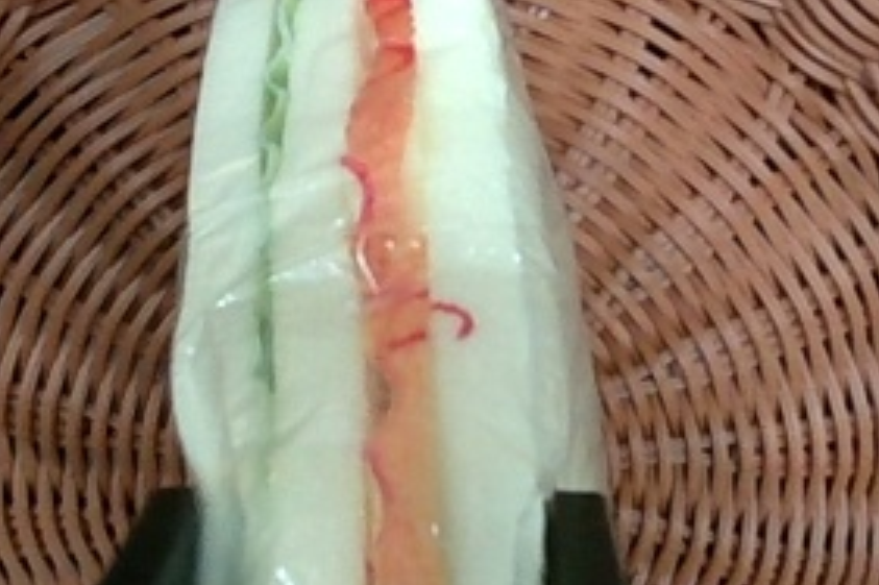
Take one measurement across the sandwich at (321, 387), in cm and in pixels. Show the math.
True size ≈ 5.5 cm
Edges: (172, 385), (595, 393)
Apparent size = √((595 − 172)² + (393 − 385)²) = 423 px
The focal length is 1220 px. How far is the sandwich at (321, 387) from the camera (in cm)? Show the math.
Depth = focal length × true size ÷ apparent size = 1220 × 5.5 ÷ 423 = 15.9 cm
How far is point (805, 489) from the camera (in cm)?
24.0
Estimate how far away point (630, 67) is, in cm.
23.0
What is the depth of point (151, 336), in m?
0.239
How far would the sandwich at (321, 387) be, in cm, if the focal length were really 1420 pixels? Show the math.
Depth = focal length × true size ÷ apparent size = 1420 × 5.5 ÷ 423 = 18.5 cm
